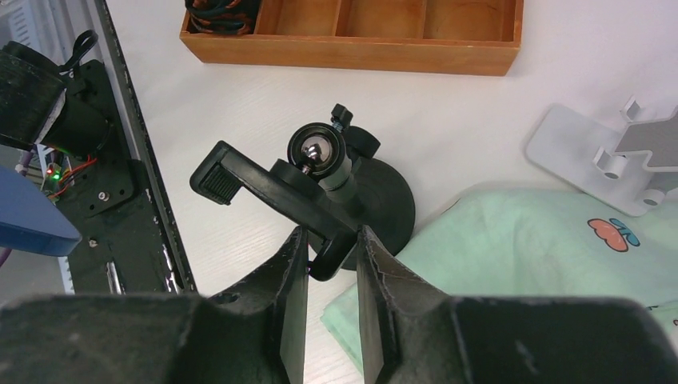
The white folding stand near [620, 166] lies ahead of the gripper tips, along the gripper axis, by 4 inches.
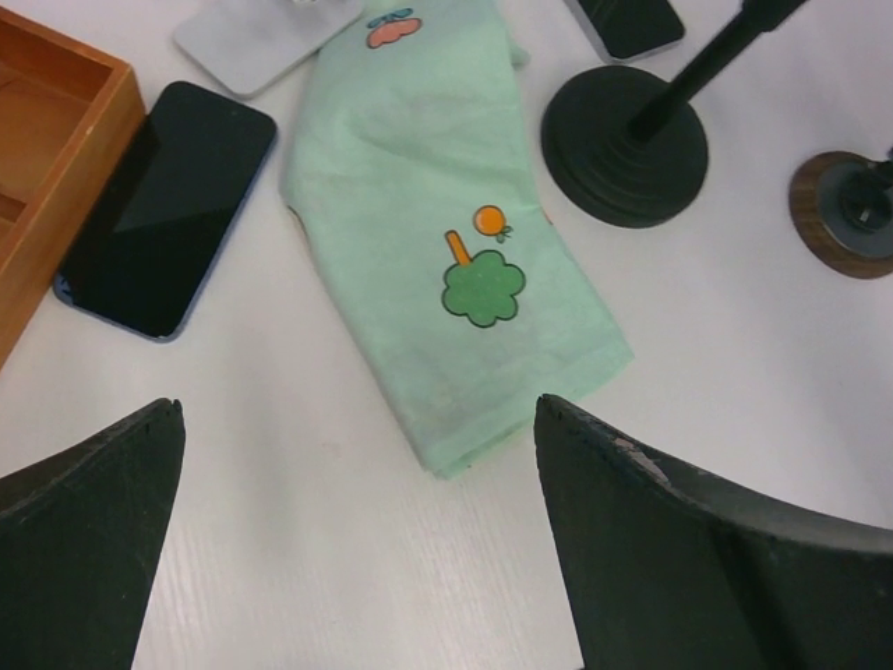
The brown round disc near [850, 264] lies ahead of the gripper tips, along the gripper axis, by 8 inches.
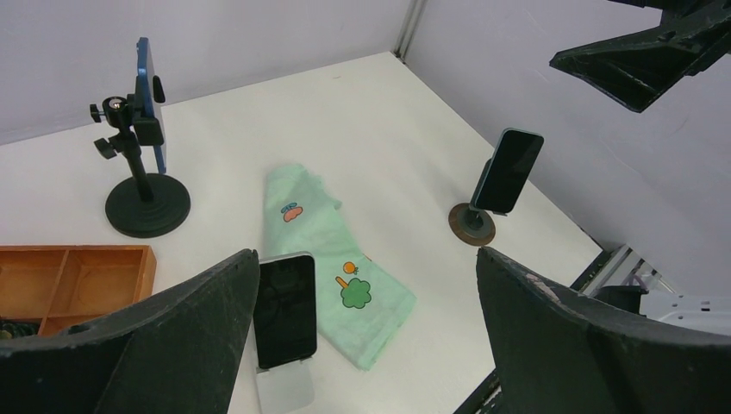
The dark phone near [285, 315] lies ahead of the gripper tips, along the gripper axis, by 3 inches.
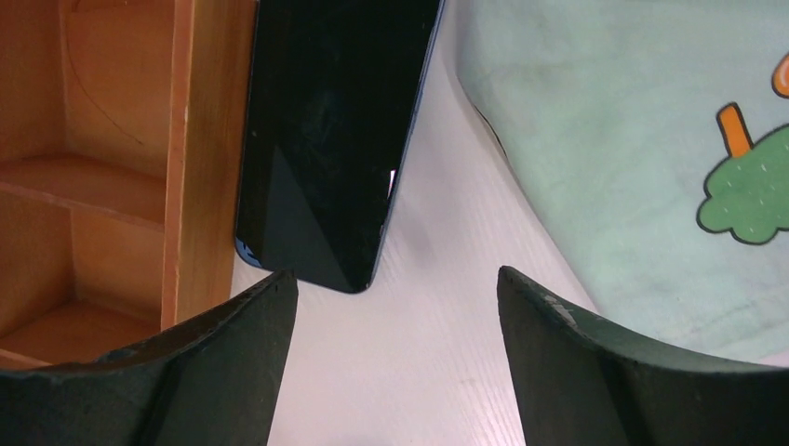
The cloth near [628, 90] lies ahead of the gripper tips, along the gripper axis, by 2 inches.
